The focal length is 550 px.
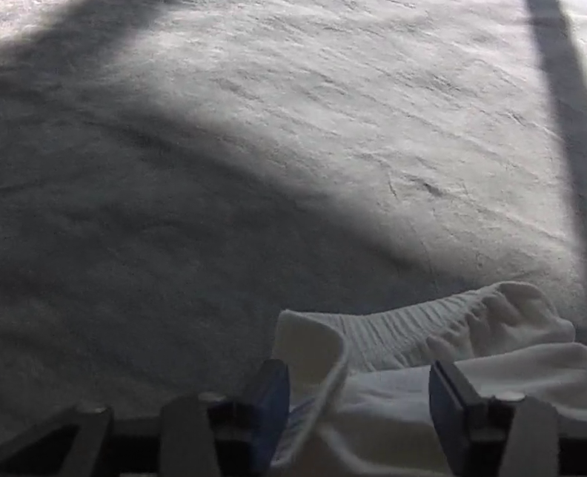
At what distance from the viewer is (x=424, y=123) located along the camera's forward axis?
1.065 feet

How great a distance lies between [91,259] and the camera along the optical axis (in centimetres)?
20.5

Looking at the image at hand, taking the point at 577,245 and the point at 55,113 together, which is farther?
the point at 577,245

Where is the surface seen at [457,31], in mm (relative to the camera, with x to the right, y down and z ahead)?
(133, -172, 422)

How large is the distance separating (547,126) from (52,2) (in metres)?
0.352

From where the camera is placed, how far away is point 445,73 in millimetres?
373

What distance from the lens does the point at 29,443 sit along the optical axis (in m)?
0.083

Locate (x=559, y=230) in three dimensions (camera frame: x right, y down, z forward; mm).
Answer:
(155, -5, 298)

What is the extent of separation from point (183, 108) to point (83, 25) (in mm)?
96

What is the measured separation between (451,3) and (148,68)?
1.003 ft

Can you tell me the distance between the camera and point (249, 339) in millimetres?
204

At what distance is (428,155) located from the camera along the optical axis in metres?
0.306

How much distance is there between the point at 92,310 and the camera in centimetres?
19.3

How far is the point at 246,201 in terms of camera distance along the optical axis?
0.805 ft

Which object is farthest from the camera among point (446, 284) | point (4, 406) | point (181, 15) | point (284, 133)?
point (181, 15)

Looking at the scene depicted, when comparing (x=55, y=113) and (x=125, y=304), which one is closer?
(x=125, y=304)

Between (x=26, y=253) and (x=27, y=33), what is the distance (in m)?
0.155

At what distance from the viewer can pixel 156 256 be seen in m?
0.215

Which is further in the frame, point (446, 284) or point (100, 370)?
point (446, 284)

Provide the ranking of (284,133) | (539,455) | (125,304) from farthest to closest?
(284,133) → (125,304) → (539,455)

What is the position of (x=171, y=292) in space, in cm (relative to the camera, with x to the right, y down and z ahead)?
(-4.7, 2.0, 20.7)

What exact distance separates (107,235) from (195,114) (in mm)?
86

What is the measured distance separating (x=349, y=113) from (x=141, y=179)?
131 mm
